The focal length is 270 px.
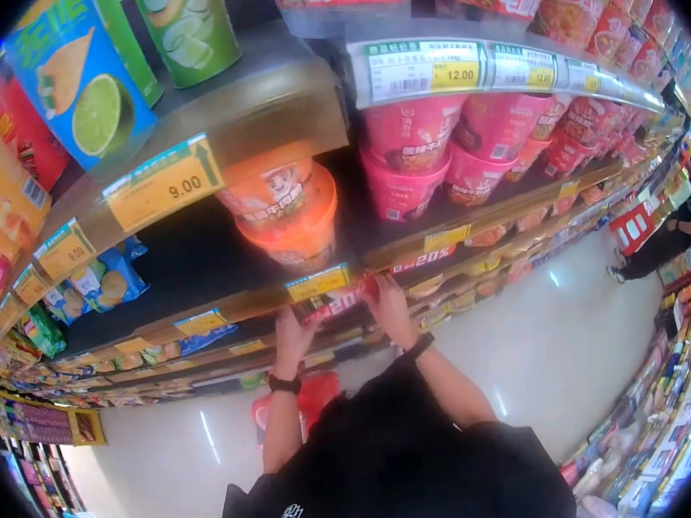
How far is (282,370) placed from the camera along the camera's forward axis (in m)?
0.449

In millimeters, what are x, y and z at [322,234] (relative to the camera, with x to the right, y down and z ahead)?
(-27, -27, 298)

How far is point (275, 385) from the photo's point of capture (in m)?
0.453

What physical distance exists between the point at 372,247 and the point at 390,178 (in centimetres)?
15.5

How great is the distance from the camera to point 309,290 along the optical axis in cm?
37.1

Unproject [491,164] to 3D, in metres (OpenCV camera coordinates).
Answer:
(0.185, -0.119, 0.283)

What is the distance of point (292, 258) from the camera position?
0.299 m

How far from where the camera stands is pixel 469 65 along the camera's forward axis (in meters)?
0.124

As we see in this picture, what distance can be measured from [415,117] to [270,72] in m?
0.127

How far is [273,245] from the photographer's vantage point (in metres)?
0.265

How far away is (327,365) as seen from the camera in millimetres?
1313

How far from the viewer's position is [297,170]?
0.196 meters

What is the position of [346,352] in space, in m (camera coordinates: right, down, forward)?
(0.005, 0.468, 1.271)

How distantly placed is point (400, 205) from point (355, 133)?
11.2 centimetres

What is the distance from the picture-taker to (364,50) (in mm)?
110

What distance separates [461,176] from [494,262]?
0.566m

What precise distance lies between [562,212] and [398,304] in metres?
0.666
